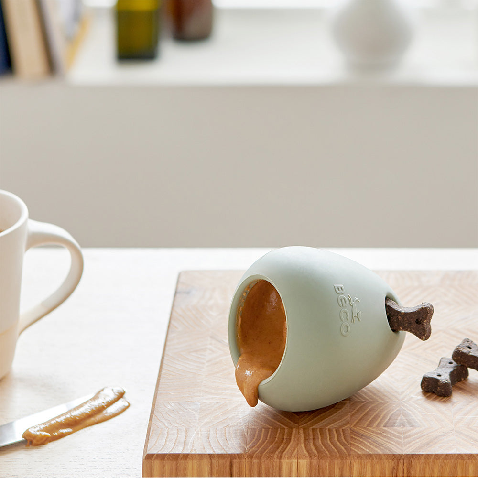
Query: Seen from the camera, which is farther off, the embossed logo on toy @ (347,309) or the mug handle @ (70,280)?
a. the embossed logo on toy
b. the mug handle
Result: b
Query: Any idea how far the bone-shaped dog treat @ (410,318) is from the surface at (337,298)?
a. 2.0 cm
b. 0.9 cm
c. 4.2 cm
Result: c
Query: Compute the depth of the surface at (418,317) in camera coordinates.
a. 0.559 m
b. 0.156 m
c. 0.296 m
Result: a
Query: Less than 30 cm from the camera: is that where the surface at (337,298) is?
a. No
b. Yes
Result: a
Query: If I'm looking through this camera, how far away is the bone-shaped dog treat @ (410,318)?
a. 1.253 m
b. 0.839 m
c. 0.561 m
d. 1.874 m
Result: c
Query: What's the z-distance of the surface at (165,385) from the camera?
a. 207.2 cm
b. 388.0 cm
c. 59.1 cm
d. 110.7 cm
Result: c
